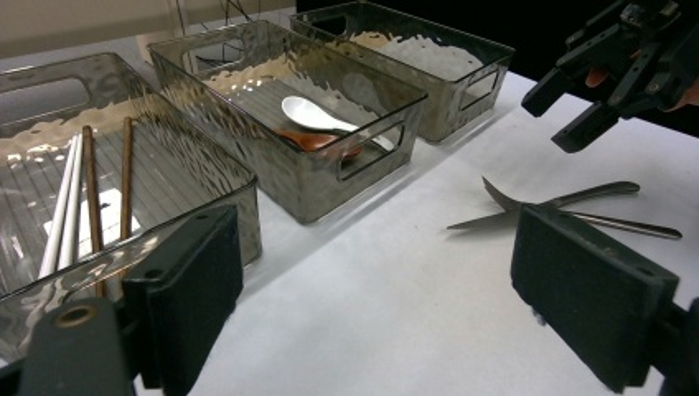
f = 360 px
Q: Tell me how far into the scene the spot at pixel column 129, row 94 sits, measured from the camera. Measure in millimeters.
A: 375 millimeters.
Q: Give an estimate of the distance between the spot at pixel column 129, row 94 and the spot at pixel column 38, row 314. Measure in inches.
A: 10.8 inches.
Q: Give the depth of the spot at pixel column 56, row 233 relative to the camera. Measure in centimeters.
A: 26.8 centimeters.
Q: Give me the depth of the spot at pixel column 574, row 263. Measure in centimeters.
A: 7.1 centimeters.
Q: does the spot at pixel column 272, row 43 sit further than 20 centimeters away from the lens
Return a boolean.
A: True
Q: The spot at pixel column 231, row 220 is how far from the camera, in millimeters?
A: 91 millimeters.
